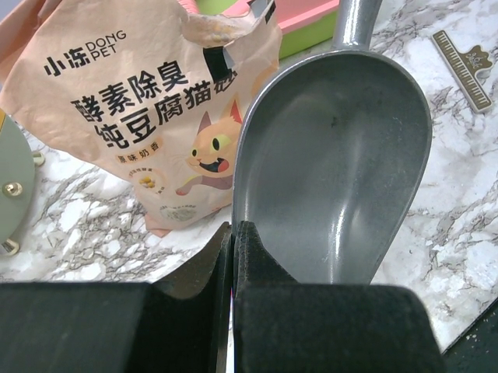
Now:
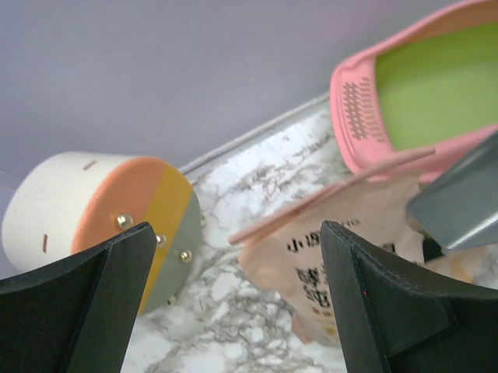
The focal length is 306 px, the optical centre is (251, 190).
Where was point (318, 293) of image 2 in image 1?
[108, 129]
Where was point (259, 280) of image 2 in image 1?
[45, 135]
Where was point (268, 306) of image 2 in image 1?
[121, 217]
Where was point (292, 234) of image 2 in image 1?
[45, 52]
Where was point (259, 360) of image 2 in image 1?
[119, 270]
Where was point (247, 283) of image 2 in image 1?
[95, 202]
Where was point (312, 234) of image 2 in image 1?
[72, 52]
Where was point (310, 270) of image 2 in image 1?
[86, 99]
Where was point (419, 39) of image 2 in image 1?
out of view
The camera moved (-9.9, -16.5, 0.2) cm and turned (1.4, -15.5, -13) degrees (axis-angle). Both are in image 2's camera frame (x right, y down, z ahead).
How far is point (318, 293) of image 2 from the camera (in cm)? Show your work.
Same point in image 1: (108, 129)
Lens distortion: small
Corrected for the turn = (108, 129) rotated by (-1.4, 15.5, 13) degrees = (214, 122)
Shift in y = 122 - 293 = -171 px
Pixels from centre = 122 - 190 = -68 px
Depth = (focal length * move down - pixels from centre * move ahead) / shift = (306 * (-16.5) - (-68) * 0.2) / (-171) = (-5049 - (-13.6)) / (-171) = -5035.4 / (-171) = 29.4 cm
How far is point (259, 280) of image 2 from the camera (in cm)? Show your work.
Same point in image 1: (45, 135)
Lens distortion: small
Corrected for the turn = (45, 135) rotated by (-1.4, 15.5, 13) degrees = (163, 118)
Shift in y = 118 - 280 = -162 px
Pixels from centre = 118 - 190 = -72 px
Depth = (focal length * move down - pixels from centre * move ahead) / shift = (306 * (-16.5) - (-72) * 0.2) / (-162) = (-5049 - (-14.4)) / (-162) = -5034.6 / (-162) = 31.1 cm
